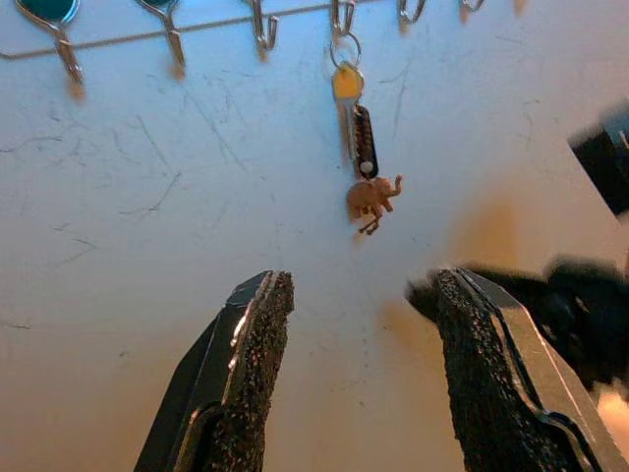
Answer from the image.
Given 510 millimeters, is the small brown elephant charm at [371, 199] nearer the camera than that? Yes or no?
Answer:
Yes.
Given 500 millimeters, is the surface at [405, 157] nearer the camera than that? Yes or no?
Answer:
Yes.
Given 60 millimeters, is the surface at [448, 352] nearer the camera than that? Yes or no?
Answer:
No.
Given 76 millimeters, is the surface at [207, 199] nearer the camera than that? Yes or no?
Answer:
No.
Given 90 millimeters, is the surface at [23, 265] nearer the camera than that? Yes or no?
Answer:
No.
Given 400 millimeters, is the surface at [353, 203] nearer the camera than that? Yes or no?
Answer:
Yes.
